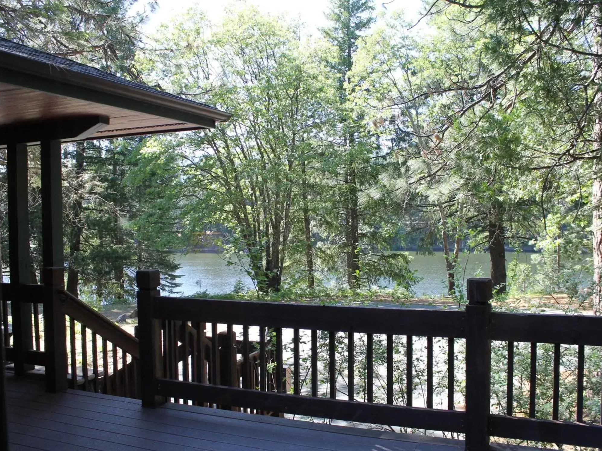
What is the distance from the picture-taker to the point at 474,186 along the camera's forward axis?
8.48 m

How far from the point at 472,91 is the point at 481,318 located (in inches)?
375

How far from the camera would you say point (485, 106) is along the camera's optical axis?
8749mm

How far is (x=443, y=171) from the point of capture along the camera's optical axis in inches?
386

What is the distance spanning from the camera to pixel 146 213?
15984 mm

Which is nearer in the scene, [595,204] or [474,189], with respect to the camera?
[595,204]

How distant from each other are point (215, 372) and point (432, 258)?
1082 inches

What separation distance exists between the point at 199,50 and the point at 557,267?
490 inches

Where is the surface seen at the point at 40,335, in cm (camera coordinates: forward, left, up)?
(858, 447, -189)

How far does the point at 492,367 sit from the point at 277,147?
11544mm

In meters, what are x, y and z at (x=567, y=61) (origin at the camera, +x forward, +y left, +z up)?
(6.15, -3.35, 2.07)

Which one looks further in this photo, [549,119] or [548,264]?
[548,264]

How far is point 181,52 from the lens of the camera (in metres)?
11.3

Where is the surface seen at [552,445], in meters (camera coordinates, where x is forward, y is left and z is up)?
(4.85, -2.49, -2.18)

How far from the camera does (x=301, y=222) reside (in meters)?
16.7

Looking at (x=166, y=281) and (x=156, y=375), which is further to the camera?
(x=166, y=281)

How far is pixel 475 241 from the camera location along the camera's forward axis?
14874 mm

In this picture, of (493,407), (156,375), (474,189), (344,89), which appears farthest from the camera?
(344,89)

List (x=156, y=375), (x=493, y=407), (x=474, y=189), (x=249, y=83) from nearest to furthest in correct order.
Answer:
(x=156, y=375)
(x=493, y=407)
(x=474, y=189)
(x=249, y=83)

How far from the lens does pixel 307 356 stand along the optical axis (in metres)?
6.16

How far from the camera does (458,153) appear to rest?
7093mm

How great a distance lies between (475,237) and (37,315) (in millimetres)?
13549

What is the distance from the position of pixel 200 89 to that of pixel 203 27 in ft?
7.68
